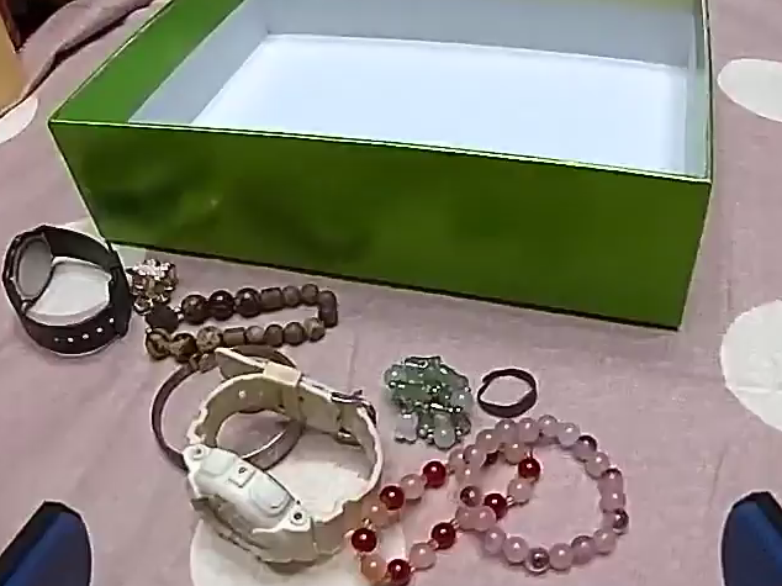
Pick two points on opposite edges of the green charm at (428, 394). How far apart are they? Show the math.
Real size ≈ 3.3 cm
Edges: (428, 355), (428, 445)
Apparent size = 445 − 355 = 90 px
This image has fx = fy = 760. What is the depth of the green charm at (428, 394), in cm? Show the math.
Distance from the camera = focal length × real size / apparent size = 760 × 3.3 / 90 = 27.9 cm
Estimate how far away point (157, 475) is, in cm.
26.4
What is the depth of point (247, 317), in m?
0.31
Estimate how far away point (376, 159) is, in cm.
26.6
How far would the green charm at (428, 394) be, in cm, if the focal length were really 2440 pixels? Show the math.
Distance from the camera = focal length × real size / apparent size = 2440 × 3.3 / 90 = 89.5 cm
